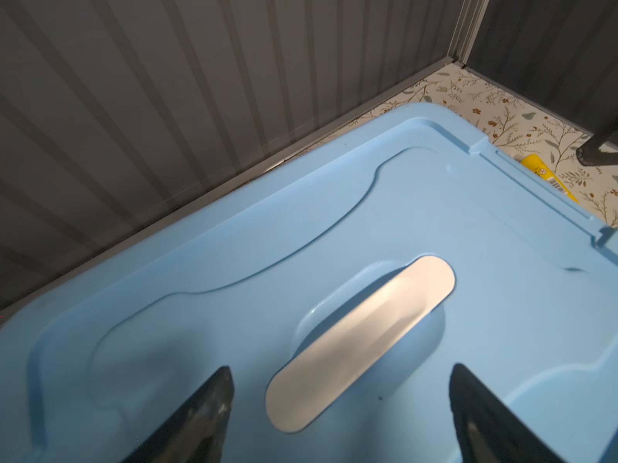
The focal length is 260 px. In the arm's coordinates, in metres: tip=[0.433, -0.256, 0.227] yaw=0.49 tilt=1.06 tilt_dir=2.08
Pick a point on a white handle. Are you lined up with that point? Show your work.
White handle: pixel (338, 357)
Going straight down, the gripper lands at: (340, 390)
Offset right in the picture ≈ -0.001 m
Offset up in the picture ≈ 0.012 m
Picture right, in the arm's axes = (cos(yaw), sin(yaw)) = (cos(0.49), sin(0.49)) = (0.882, 0.471)
Picture up, in the arm's axes = (-sin(yaw), cos(yaw)) = (-0.471, 0.882)
Move = offset right × picture right + offset up × picture up = -0.001 × (0.882, 0.471) + 0.012 × (-0.471, 0.882) = (-0.007, 0.010) m
Goal = tip + move = (0.433, -0.256) + (-0.007, 0.010) = (0.426, -0.246) m
Length of the move = √((-0.007)² + 0.010²) = 0.012 m
Lined up (within 0.02 m)? 0.012 < 0.02, so yes
